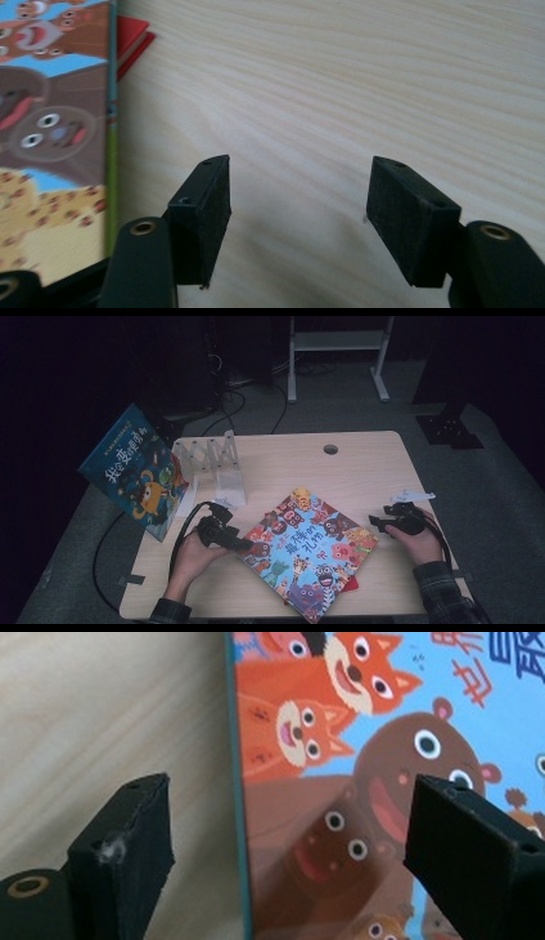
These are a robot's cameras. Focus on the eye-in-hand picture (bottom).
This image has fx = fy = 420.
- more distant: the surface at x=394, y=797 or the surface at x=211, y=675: The surface at x=211, y=675.
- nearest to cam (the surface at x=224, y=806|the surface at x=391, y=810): The surface at x=391, y=810.
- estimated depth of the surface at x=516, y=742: 6 in.
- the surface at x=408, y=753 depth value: 5 in.
